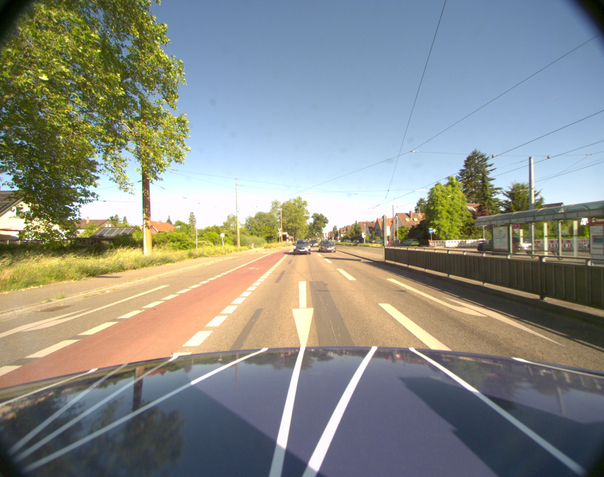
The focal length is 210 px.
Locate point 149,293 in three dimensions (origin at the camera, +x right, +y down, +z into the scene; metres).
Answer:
(-5.32, 1.81, 7.34)

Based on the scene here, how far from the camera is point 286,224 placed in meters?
78.1

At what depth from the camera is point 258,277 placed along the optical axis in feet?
32.2

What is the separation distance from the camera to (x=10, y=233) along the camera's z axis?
25.2 m

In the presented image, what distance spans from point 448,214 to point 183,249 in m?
40.8

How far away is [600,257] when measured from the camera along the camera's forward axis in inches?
391

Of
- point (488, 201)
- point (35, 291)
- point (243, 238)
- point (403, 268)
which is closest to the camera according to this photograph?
point (35, 291)

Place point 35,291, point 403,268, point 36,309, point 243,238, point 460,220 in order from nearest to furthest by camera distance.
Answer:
point 36,309 < point 35,291 < point 403,268 < point 243,238 < point 460,220

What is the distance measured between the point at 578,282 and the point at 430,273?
4.83m

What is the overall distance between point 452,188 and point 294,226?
47.6 meters

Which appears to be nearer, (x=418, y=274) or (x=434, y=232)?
(x=418, y=274)

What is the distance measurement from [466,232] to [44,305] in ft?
161

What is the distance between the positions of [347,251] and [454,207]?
26215mm

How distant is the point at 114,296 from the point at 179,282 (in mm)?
2207

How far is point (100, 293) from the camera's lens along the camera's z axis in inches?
277

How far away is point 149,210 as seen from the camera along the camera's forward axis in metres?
14.4

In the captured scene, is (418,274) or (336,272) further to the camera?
(336,272)

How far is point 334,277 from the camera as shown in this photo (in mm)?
8998

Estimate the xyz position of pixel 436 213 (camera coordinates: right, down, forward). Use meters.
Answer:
(23.71, -4.89, 37.86)

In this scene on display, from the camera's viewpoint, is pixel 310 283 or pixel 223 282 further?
pixel 223 282

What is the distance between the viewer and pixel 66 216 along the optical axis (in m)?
10.5

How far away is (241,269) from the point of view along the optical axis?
1273 cm

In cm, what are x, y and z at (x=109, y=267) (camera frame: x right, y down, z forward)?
(-903, 125, 990)
